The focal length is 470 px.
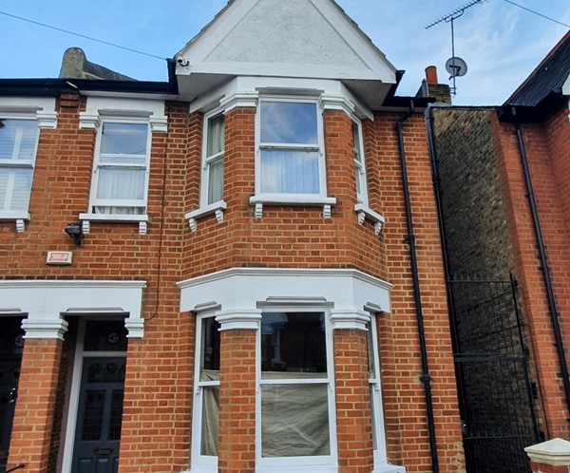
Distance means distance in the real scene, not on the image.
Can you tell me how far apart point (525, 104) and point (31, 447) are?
9.17 metres

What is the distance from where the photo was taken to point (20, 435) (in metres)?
5.83

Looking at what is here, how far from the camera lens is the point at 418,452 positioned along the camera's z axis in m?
6.25

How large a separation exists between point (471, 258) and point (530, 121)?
8.98 ft

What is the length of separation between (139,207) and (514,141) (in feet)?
20.6

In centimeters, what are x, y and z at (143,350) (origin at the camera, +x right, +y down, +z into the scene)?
(-187, 152, 629)

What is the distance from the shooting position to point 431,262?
23.4 ft

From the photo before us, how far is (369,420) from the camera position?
5.82 meters

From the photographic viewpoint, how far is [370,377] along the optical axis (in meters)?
6.40

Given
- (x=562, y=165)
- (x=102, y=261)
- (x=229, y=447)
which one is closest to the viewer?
(x=229, y=447)

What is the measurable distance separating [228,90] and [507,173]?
15.6ft

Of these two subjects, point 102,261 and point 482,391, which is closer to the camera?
point 102,261

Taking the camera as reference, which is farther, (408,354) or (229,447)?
(408,354)

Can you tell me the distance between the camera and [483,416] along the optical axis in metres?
8.68

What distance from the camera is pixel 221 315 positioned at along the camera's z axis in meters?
5.98

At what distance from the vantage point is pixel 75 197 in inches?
269

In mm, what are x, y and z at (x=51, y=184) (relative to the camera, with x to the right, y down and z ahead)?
(-3390, -752, 6895)

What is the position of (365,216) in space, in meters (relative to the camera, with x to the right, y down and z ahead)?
(1.15, -0.29, 6.81)

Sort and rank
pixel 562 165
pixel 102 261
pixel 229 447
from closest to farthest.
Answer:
pixel 229 447 → pixel 102 261 → pixel 562 165

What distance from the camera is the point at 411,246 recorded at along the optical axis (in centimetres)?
711

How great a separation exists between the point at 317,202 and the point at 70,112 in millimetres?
4080

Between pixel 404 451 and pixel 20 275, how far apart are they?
5646 mm

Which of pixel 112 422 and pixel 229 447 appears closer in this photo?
pixel 229 447
